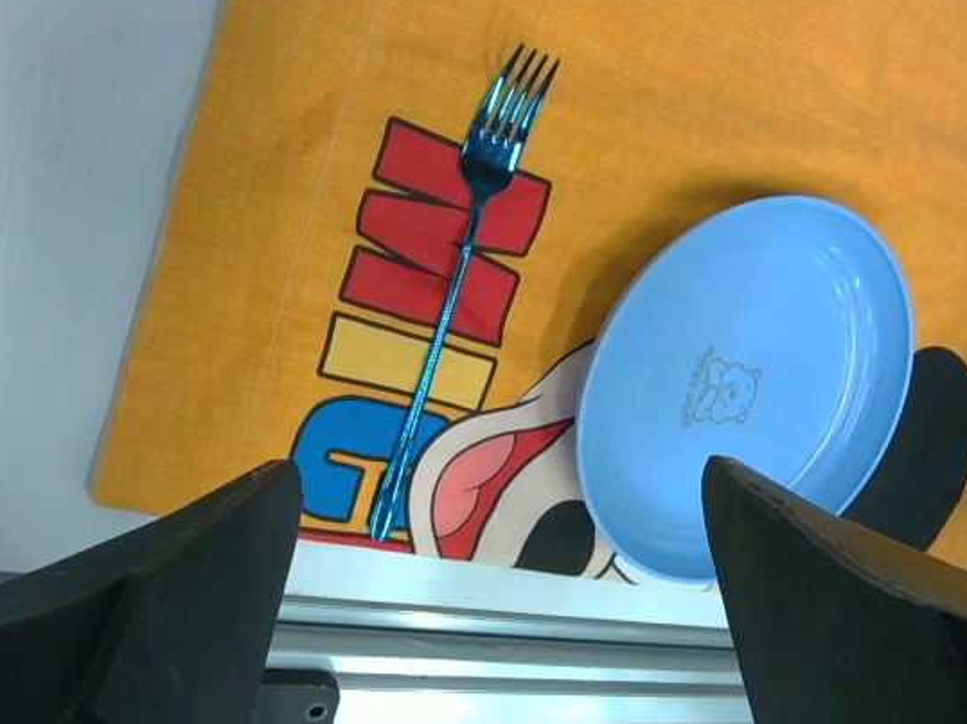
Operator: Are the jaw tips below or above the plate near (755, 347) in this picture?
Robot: Below
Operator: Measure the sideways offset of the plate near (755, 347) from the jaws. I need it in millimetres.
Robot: Right by 132mm
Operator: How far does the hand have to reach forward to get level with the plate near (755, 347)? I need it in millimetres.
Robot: 165mm
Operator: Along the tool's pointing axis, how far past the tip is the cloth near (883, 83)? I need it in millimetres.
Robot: 249mm
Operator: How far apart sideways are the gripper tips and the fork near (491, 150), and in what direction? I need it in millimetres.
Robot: Left by 4mm
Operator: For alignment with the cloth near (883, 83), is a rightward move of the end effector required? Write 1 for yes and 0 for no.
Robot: 1
